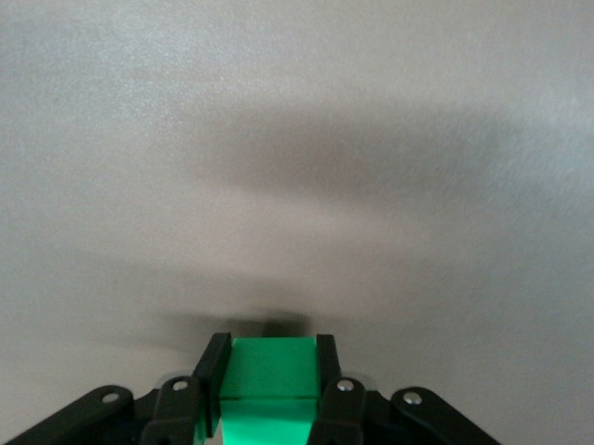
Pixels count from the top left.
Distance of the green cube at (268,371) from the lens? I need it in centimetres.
From the lens, the green cube at (268,371) is about 14.2 cm away.
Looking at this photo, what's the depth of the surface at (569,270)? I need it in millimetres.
Measured from the camera, the surface at (569,270) is 158 mm away.
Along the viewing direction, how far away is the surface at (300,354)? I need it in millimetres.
The camera sees the surface at (300,354) at a depth of 150 mm.
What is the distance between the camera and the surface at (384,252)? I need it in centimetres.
The surface at (384,252) has a depth from the camera of 15.7 cm.
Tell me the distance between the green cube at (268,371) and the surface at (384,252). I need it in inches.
Between the green cube at (268,371) and the surface at (384,252), the distance is 2.6 in.
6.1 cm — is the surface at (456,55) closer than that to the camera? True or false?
False.
